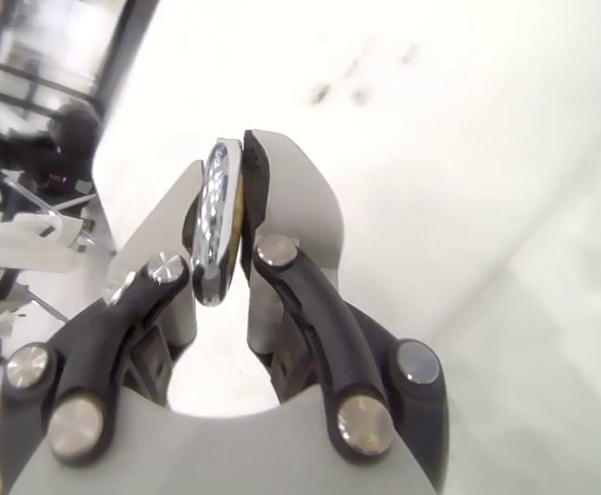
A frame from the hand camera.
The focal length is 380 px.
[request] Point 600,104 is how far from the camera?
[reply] 11.8 centimeters
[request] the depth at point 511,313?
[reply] 13.3 centimeters
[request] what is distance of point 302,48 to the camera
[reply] 20.5 centimeters
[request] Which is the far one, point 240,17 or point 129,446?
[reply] point 240,17
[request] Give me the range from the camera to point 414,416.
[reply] 7.5 centimeters
